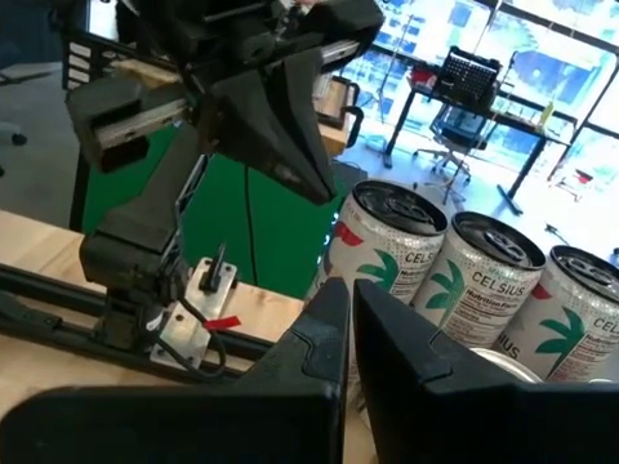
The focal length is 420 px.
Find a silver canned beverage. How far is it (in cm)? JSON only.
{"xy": [580, 315], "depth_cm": 21.3}
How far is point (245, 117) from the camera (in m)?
0.208
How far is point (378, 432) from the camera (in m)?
0.081
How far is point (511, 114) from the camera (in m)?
3.642
